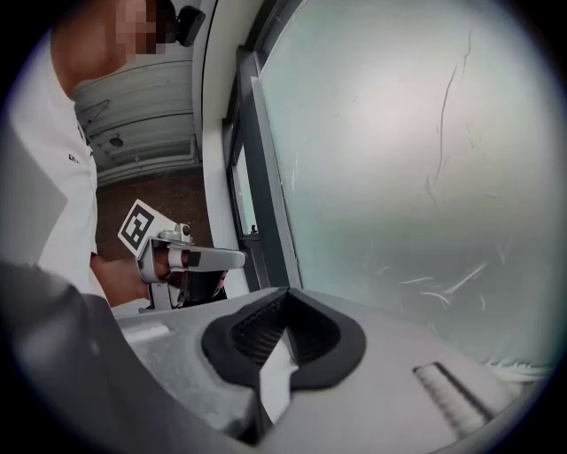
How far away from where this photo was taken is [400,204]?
20.3 centimetres

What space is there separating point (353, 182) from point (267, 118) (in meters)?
0.603

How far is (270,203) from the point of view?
0.576 metres

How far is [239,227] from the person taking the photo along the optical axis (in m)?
1.313

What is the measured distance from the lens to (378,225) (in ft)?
0.828

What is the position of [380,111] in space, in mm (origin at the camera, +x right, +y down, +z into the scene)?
(179, -217, 182)

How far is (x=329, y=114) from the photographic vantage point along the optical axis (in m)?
0.290

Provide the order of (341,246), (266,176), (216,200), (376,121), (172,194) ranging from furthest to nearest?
1. (172,194)
2. (216,200)
3. (266,176)
4. (341,246)
5. (376,121)

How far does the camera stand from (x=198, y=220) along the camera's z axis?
213.5 cm

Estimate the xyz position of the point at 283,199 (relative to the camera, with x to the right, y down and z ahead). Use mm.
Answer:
(-17, -108, 603)

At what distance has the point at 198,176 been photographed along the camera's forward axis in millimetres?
2198

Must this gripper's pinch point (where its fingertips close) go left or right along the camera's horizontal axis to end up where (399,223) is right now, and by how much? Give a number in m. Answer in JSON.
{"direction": "right", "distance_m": 0.218}

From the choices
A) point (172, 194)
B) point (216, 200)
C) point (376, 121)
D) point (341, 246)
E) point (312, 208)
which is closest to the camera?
point (376, 121)

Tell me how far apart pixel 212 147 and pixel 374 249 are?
1756 mm

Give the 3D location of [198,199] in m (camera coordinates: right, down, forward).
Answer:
(-1.617, -0.451, 2.173)

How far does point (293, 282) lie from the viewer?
58.9cm

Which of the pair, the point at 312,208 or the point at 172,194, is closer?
the point at 312,208

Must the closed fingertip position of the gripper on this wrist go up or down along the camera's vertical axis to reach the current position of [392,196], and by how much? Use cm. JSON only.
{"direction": "up", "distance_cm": 10.5}

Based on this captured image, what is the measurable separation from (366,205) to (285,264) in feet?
1.364

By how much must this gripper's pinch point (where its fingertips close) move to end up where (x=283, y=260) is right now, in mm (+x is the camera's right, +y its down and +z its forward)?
(-13, 107, 470)

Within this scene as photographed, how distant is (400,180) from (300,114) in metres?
0.382

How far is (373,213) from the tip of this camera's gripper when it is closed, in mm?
254

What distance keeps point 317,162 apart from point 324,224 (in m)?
0.189

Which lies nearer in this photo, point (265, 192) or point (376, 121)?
point (376, 121)

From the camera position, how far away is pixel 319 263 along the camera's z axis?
1.531 feet

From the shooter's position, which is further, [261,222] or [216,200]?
[216,200]

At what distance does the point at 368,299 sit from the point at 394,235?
0.627 feet
